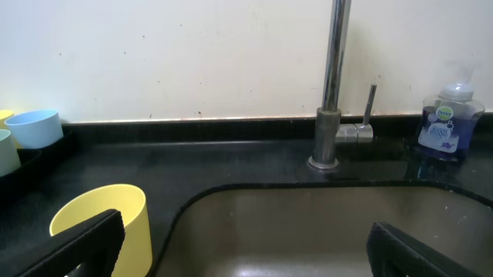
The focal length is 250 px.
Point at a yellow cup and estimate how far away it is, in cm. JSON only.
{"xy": [120, 196], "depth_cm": 25.9}
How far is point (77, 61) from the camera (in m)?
0.461
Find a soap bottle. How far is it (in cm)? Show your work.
Pixel: (452, 111)
Opposite edges: (437, 157), (461, 82)
Size in the image = √((461 − 437)² + (157 − 82)²) = 79 px
Real size ≈ 12.6 cm
Distance = focal length × real size / size in the image = 250 × 12.6 / 79 = 39.9 cm
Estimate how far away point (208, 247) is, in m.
0.355
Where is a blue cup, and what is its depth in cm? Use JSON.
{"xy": [35, 126], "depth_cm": 43.2}
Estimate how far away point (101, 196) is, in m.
0.254
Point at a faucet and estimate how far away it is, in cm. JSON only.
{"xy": [333, 133], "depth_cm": 38.6}
